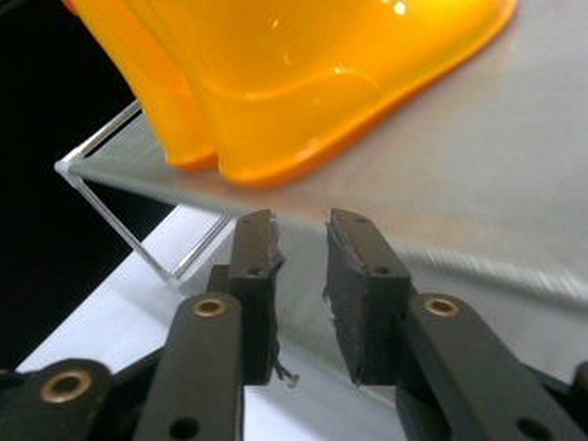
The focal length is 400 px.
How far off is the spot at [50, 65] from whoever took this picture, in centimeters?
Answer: About 104cm from the camera.
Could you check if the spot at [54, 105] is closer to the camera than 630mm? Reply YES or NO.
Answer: NO
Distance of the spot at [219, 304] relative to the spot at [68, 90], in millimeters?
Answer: They're about 1261mm apart.
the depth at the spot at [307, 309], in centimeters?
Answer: That's 37cm.
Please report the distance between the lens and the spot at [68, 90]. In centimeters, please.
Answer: 109cm or so.
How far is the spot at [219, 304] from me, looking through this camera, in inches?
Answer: Around 3in.
